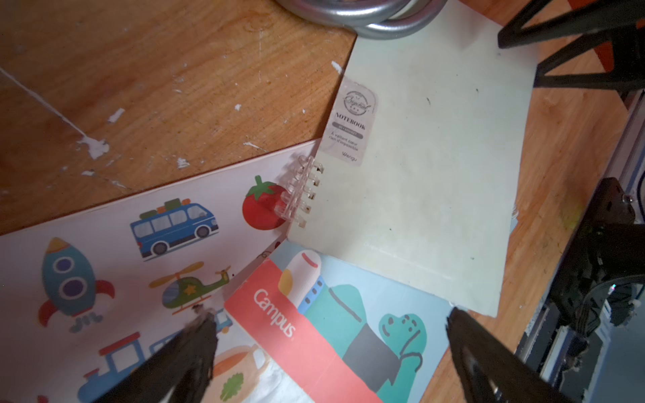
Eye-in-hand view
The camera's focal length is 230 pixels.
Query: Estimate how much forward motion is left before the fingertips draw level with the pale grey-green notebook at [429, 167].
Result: Roughly 11.9 cm.
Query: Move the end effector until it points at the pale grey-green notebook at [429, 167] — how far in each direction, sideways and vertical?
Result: You'd go 8.9 cm to the right and 2.2 cm up.
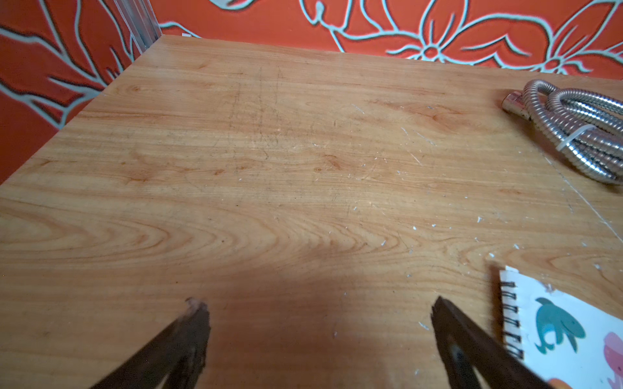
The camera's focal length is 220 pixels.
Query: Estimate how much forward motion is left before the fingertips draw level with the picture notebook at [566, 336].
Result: Roughly 2.2 cm.
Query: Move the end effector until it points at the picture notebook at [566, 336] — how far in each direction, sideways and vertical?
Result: You'd go 16.2 cm to the right and 5.4 cm down.
